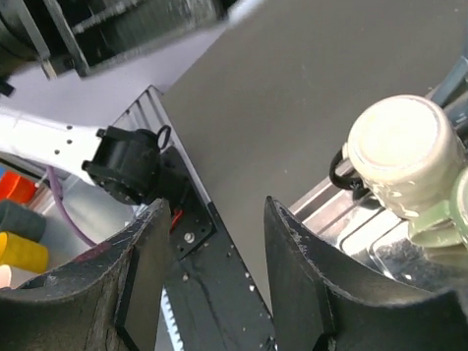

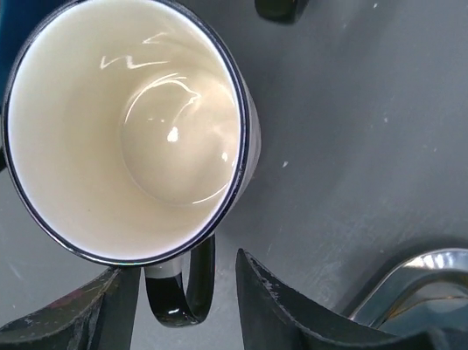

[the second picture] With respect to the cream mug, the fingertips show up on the right side of the frame.
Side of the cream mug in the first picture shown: right.
